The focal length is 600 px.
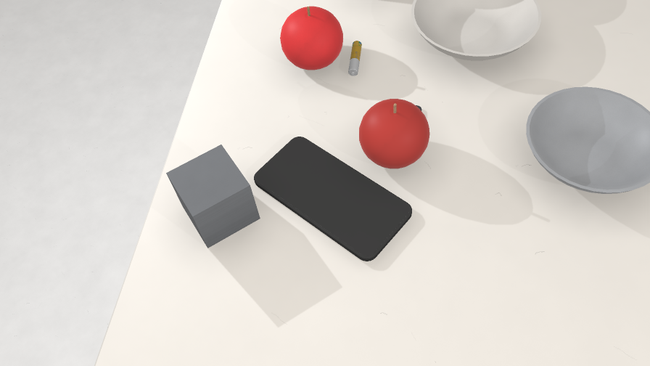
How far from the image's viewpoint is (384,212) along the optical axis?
52.9 centimetres

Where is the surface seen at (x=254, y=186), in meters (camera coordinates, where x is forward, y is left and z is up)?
(0.565, 0.066, -0.003)

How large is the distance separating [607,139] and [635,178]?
5.4 centimetres

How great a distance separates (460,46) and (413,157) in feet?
0.594

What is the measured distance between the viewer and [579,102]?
0.571 m

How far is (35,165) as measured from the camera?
154.5 cm

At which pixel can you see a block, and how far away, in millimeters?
(215, 195), 497 millimeters

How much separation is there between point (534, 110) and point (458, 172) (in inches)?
3.54

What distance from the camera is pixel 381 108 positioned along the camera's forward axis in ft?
1.748

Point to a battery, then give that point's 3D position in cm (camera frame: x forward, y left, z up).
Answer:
[355,58], at (63.9, -3.2, 13.3)

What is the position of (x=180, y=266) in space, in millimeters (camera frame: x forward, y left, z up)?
(522, 127, -73)

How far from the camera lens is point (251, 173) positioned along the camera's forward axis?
1.883 feet

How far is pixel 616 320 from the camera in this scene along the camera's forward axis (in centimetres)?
46.8

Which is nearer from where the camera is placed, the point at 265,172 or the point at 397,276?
the point at 397,276

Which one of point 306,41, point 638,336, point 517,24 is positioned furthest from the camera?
point 517,24

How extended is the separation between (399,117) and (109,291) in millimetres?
1012

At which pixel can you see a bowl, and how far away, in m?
(592, 139), 0.564 m

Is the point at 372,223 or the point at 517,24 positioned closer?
the point at 372,223

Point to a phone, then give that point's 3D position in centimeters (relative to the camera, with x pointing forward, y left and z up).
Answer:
(334, 197), at (54.2, -0.8, -1.4)

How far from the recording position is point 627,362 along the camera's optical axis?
44.9cm

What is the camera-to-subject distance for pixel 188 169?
0.514 m
